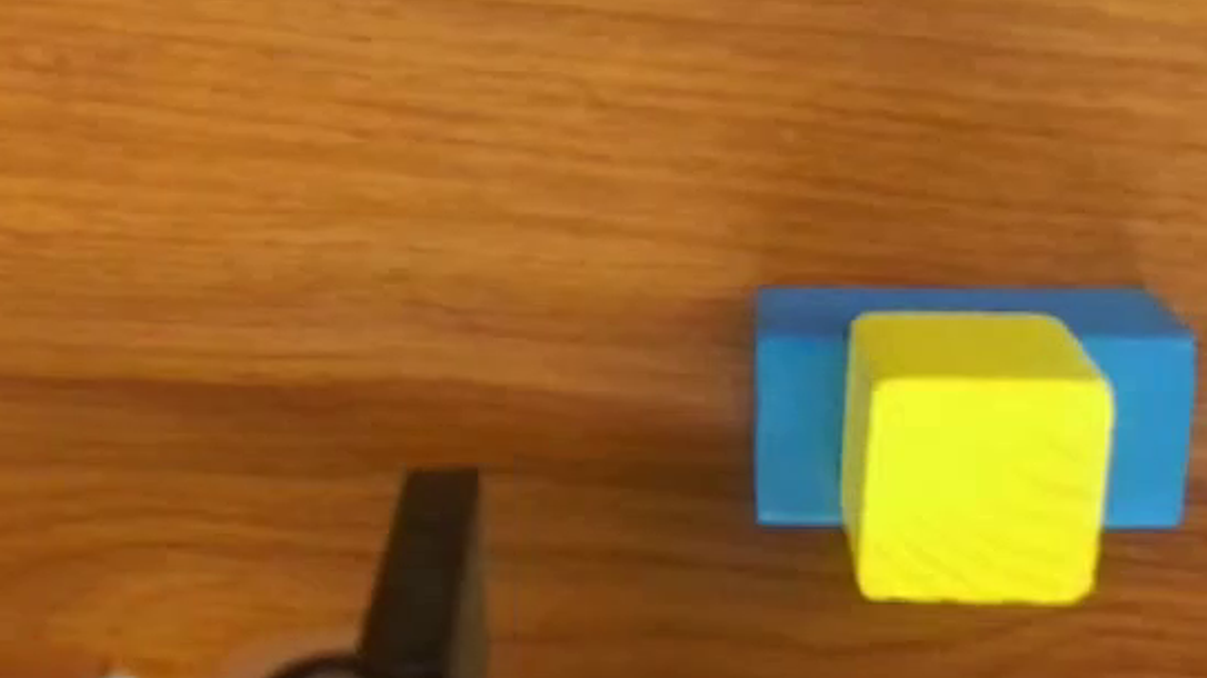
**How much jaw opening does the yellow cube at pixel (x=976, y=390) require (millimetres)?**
34

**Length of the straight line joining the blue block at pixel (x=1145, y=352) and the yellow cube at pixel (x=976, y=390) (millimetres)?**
44

